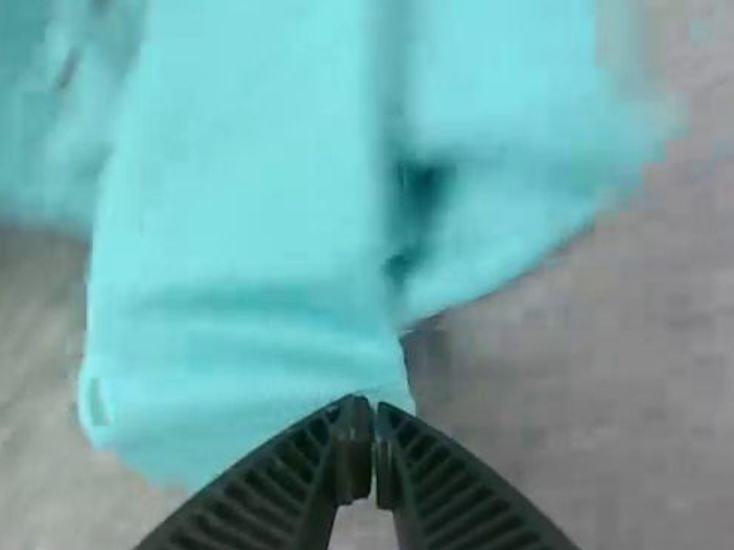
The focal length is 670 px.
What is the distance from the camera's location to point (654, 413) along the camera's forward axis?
169 millimetres

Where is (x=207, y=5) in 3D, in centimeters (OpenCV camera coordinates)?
(-3.2, -5.5, 14.3)

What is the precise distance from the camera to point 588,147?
143mm

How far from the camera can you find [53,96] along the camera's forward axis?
6.06 inches

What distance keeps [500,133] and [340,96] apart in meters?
0.03

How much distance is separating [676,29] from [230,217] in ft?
0.41

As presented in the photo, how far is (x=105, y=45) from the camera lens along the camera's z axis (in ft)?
0.50

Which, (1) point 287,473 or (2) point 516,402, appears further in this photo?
(2) point 516,402

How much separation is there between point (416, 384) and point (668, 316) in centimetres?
6.9

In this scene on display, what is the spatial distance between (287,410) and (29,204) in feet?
0.25

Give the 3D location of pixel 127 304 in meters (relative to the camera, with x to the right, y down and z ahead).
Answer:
(-0.046, 0.006, 0.133)

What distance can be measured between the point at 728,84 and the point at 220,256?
0.14 m

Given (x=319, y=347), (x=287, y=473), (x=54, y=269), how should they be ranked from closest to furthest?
(x=287, y=473) → (x=319, y=347) → (x=54, y=269)

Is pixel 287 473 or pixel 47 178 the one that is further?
pixel 47 178

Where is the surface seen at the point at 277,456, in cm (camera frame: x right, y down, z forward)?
(-1.4, 2.9, 10.9)

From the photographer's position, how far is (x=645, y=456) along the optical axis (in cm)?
16.8

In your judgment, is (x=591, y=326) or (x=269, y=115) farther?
(x=591, y=326)

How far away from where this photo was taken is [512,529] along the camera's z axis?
92 mm

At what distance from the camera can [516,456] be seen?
16.5 cm

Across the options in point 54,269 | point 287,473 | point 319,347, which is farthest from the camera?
point 54,269

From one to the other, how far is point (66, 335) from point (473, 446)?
0.324 ft

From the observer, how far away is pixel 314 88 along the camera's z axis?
0.14m

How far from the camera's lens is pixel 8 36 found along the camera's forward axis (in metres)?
0.15
